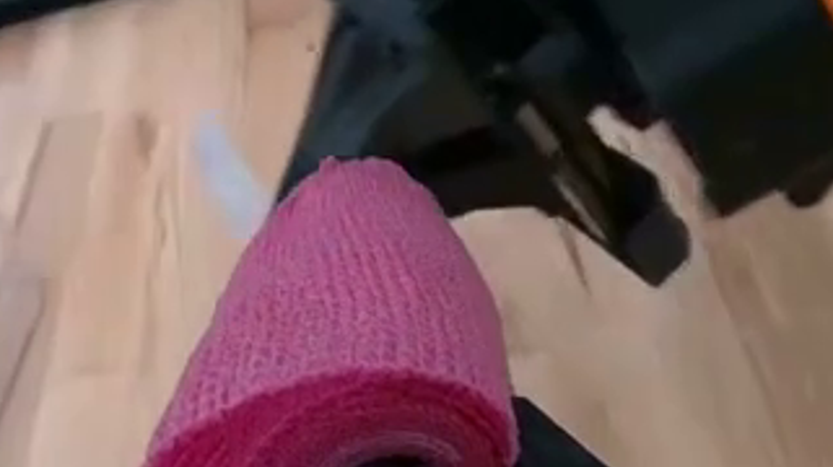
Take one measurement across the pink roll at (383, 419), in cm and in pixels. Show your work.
Actual size ~ 3.9 cm
Opposite edges: (185, 371), (515, 451)
Size in the image = sqrt((515 - 185)**2 + (451 - 371)**2) = 340 px
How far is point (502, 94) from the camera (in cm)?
20.4
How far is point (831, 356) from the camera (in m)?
0.31
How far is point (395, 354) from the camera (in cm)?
8.6
